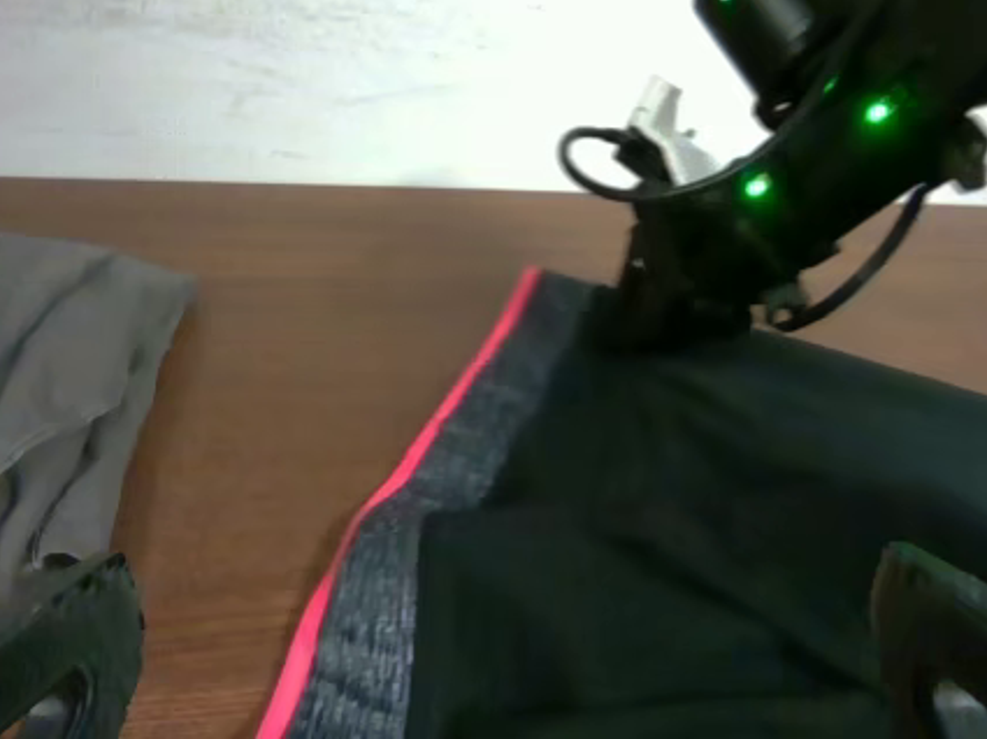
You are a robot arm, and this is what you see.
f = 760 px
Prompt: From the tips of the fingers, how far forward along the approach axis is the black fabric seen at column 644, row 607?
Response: 0.143 meters

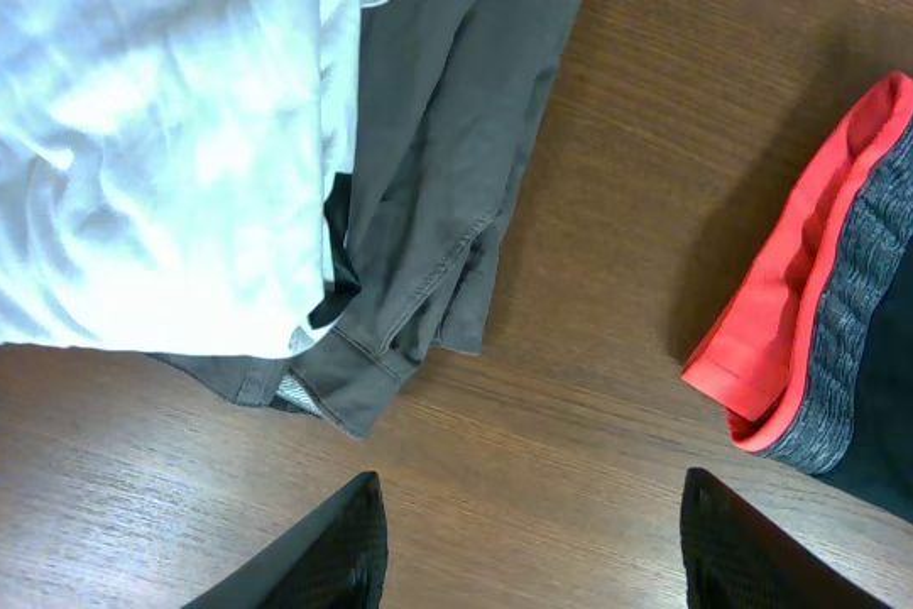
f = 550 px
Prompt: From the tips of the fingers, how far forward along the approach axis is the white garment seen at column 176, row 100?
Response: 0.148 meters

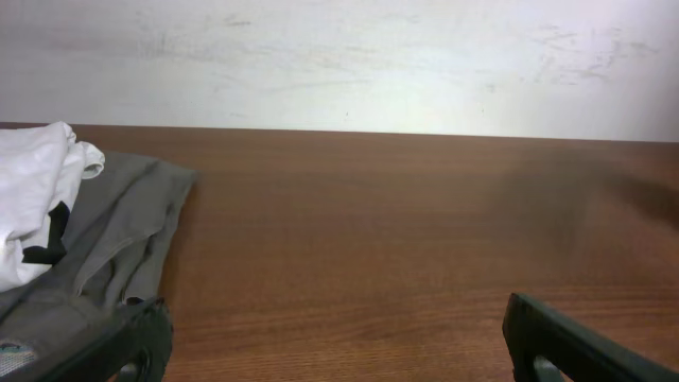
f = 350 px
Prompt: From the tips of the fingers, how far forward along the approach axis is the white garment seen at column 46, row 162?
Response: 0.196 meters

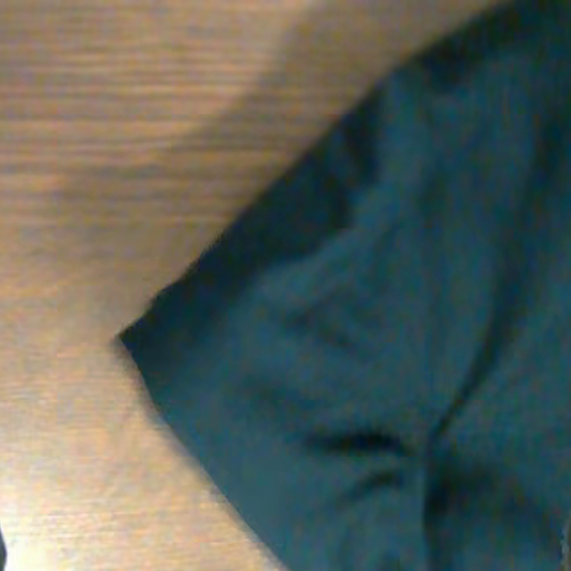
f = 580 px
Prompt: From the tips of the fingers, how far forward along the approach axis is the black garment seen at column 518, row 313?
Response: 0.116 meters

